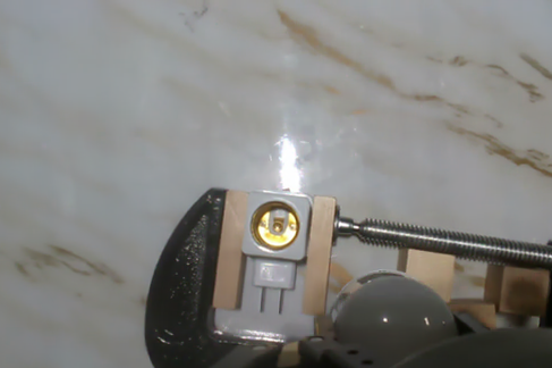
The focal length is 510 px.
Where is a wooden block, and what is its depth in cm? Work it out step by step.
Position in the image: (427, 266)
Edge pixels: (400, 270), (452, 279)
Size in the image = sqrt((452 - 400)^2 + (279 - 270)^2) = 53 px
Physical size: about 3.2 cm
Distance = focal length * physical size / size in the image = 510 * 3.2 / 53 = 30.8 cm
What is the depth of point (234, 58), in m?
0.36
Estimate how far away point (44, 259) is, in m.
0.35
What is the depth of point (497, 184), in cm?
35.1
